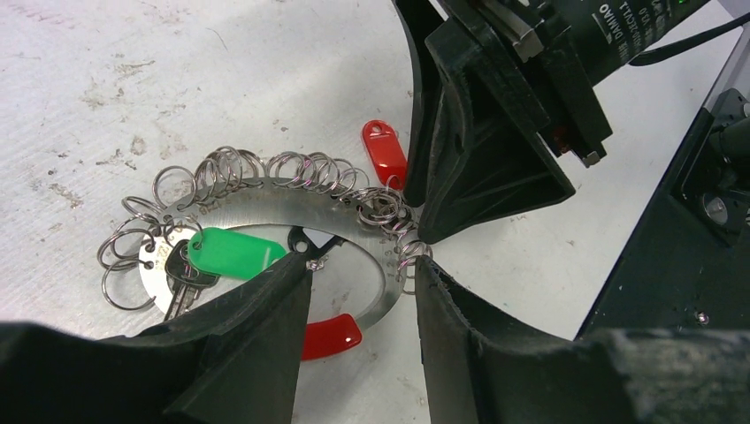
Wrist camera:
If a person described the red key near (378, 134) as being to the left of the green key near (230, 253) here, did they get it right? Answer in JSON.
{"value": "no"}
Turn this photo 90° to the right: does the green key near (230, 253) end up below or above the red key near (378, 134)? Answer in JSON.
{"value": "above"}
